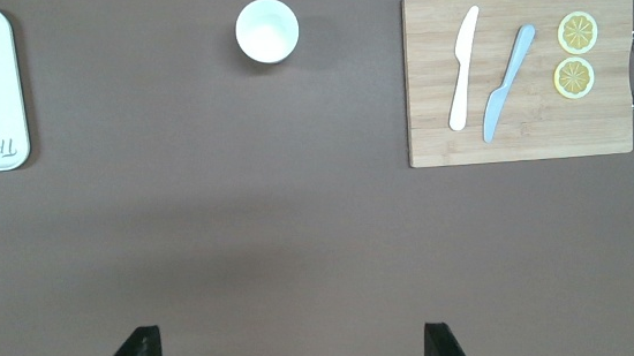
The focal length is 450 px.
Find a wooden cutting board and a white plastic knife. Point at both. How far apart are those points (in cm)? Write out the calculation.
Wooden cutting board: pixel (543, 125), depth ≈ 64.0 cm
White plastic knife: pixel (463, 46), depth ≈ 62.1 cm
Difference in the image plane ≈ 16.2 cm
Depth difference = 64.0 - 62.1 = 1.9 cm
Distance = √(difference in the image plane² + depth difference²) = √(16.2² + 1.9²) = 16.3 cm
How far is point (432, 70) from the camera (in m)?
0.624
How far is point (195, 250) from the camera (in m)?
0.643
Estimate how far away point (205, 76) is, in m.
0.623
